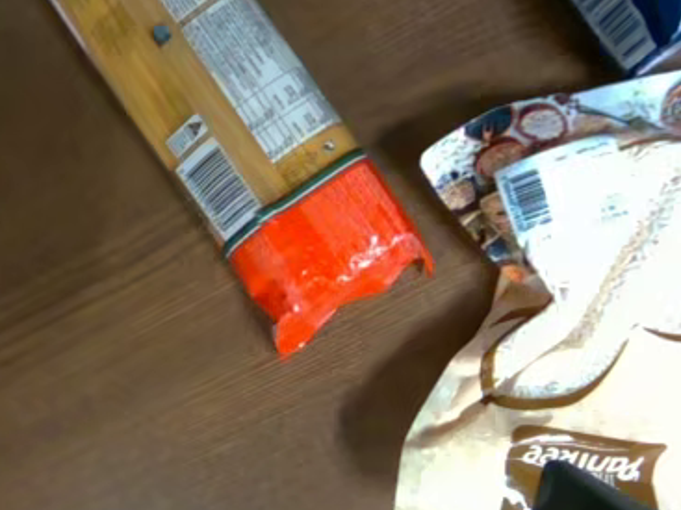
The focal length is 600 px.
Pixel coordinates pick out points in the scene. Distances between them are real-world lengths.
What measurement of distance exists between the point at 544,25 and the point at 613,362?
0.161 m

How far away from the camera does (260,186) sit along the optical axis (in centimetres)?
28.3

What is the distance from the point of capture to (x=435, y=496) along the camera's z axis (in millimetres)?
281

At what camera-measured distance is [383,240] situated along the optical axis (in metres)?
0.284

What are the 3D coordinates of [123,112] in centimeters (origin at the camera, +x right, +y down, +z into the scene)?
(-12.0, -8.0, 32.1)

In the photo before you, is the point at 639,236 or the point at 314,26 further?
the point at 314,26

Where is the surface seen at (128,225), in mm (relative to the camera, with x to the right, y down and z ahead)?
(-118, -17, 321)

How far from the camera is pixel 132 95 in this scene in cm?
29.5

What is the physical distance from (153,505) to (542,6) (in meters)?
0.328

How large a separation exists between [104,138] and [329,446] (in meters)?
0.208

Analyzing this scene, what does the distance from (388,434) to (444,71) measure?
18.5 cm

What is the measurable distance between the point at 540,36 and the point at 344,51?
0.093 metres

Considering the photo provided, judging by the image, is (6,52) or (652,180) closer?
(652,180)

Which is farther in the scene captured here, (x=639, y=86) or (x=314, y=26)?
(x=314, y=26)

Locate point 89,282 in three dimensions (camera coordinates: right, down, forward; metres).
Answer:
(-0.142, 0.016, 0.323)

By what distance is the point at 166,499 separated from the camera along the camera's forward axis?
0.323m

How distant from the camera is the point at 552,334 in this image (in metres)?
0.284

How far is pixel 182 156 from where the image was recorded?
0.290 metres

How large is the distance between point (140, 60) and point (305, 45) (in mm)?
85

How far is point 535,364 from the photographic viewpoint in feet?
0.937

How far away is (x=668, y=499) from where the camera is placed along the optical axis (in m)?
0.287
